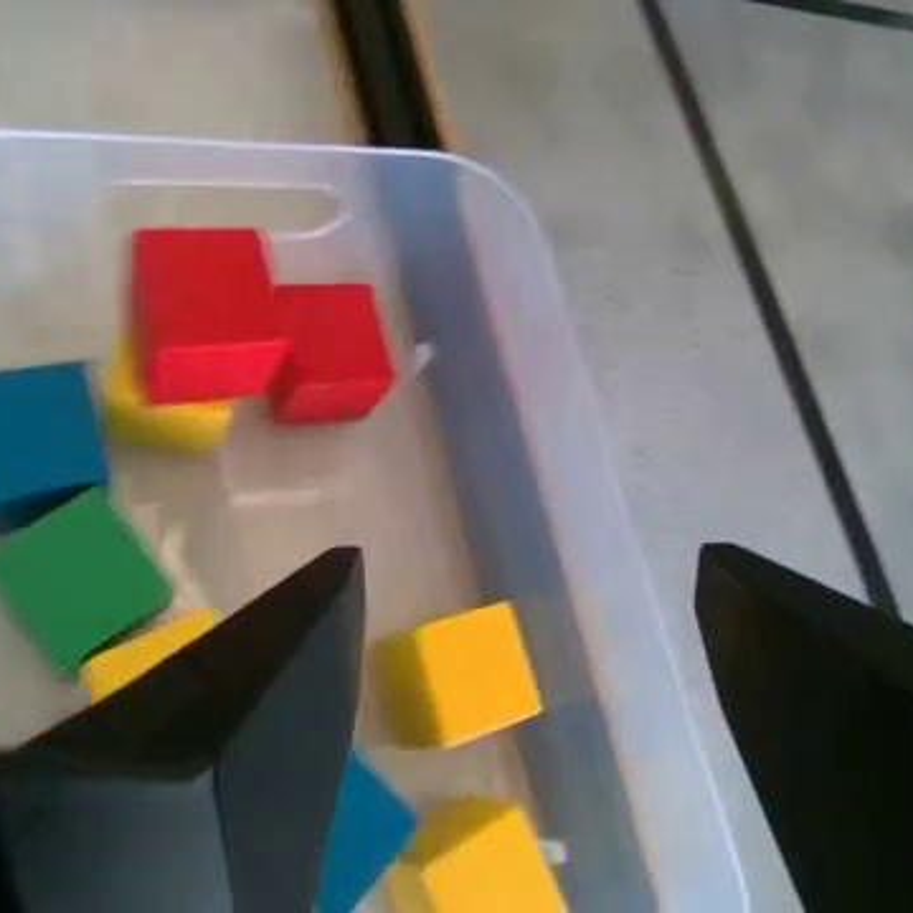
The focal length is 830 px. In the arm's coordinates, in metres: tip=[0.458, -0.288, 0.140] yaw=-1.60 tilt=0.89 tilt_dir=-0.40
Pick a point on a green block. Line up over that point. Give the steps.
Green block: at (82, 584)
Spot straight below the gripper: (283, 723)
Offset right in the picture ~ -0.055 m
Offset up in the picture ~ 0.020 m
Picture right, in the arm's axes = (cos(yaw), sin(yaw)) = (cos(-1.60), sin(-1.60)) = (-0.029, -1.000)
Picture up, in the arm's axes = (-sin(yaw), cos(yaw)) = (1.000, -0.029)
Move = offset right * picture right + offset up * picture up = -0.055 * (-0.029, -1.000) + 0.020 * (1.000, -0.029) = (0.022, 0.054) m
Target = tip + move = (0.458, -0.288) + (0.022, 0.054) = (0.480, -0.234) m
Length of the move = sqrt(0.022**2 + 0.054**2) = 0.058 m
Lined up already (within 0.02 m)? 0.058 >= 0.02, so no
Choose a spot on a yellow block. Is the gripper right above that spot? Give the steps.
Yellow block: at (452, 668)
Spot straight below the gripper: (283, 723)
Offset right in the picture ~ 0.033 m
Offset up in the picture ~ 0.011 m
Picture right, in the arm's axes = (cos(yaw), sin(yaw)) = (cos(-1.60), sin(-1.60)) = (-0.029, -1.000)
Picture up, in the arm's axes = (-sin(yaw), cos(yaw)) = (1.000, -0.029)
Move = offset right * picture right + offset up * picture up = 0.033 * (-0.029, -1.000) + 0.011 * (1.000, -0.029) = (0.010, -0.033) m
Target = tip + move = (0.458, -0.288) + (0.010, -0.033) = (0.468, -0.321) m
Length of the move = sqrt(0.010**2 + (-0.033)**2) = 0.034 m
Lined up (within 0.02 m)? 0.034 >= 0.02, so no
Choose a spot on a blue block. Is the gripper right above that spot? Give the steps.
Blue block: at (26, 409)
Spot straight below the gripper: (283, 723)
Offset right in the picture ~ -0.074 m
Offset up in the picture ~ 0.058 m
Picture right, in the arm's axes = (cos(yaw), sin(yaw)) = (cos(-1.60), sin(-1.60)) = (-0.029, -1.000)
Picture up, in the arm's axes = (-sin(yaw), cos(yaw)) = (1.000, -0.029)
Move = offset right * picture right + offset up * picture up = -0.074 * (-0.029, -1.000) + 0.058 * (1.000, -0.029) = (0.060, 0.072) m
Target = tip + move = (0.458, -0.288) + (0.060, 0.072) = (0.518, -0.216) m
Length of the move = sqrt(0.060**2 + 0.072**2) = 0.094 m
Lined up (within 0.02 m)? 0.094 >= 0.02, so no
